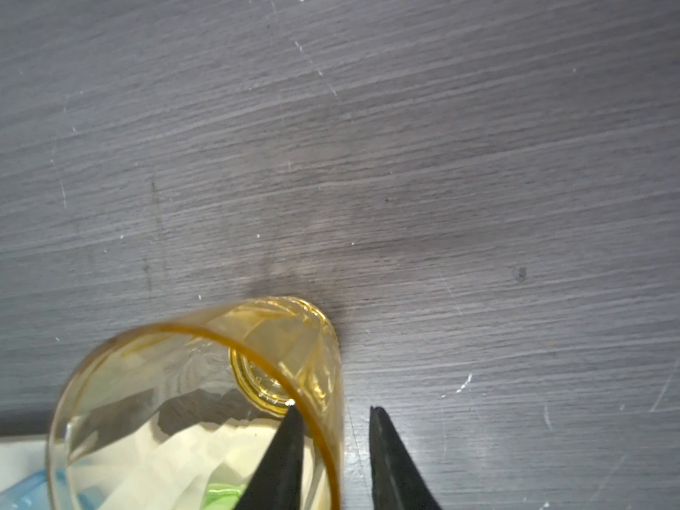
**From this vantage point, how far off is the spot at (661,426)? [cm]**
Around 14.0cm.

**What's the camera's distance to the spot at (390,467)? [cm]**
Its depth is about 6.9cm.

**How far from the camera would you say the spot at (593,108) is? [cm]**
13.5cm, roughly.

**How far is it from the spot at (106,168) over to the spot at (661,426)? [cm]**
They're about 32.3cm apart.

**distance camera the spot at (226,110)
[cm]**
15.6cm or so.

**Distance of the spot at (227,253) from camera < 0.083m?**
no

